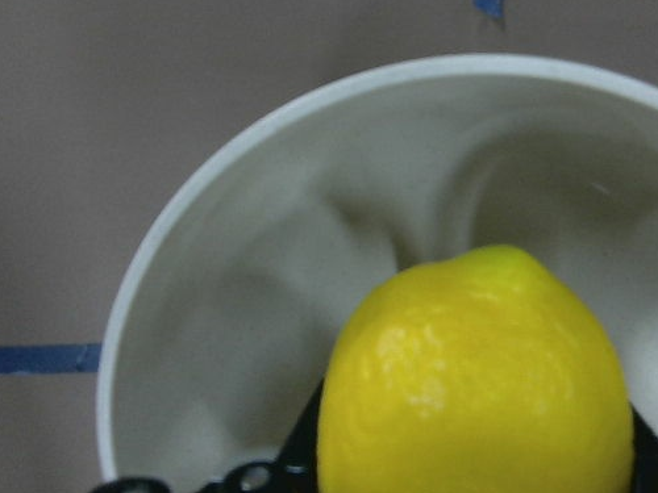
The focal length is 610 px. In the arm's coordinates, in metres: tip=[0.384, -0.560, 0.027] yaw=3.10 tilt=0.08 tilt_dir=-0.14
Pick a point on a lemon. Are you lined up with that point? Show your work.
Lemon: at (475, 379)
Spot straight below the gripper: (462, 359)
Offset right in the picture ≈ 0.004 m
Offset up in the picture ≈ 0.023 m, ignoring height (the point only appears below the landing spot because of the viewpoint)
Picture right, in the arm's axes = (cos(yaw), sin(yaw)) = (cos(3.10), sin(3.10)) = (-0.999, 0.042)
Picture up, in the arm's axes = (-sin(yaw), cos(yaw)) = (-0.042, -0.999)
Move = offset right × picture right + offset up × picture up = 0.004 × (-0.999, 0.042) + 0.023 × (-0.042, -0.999) = (-0.005, -0.023) m
Goal = tip + move = (0.384, -0.560) + (-0.005, -0.023) = (0.379, -0.583) m
Length of the move = √((-0.005)² + (-0.023)²) = 0.024 m
Lined up (within 0.02 m)? 0.024 ≥ 0.02, so no
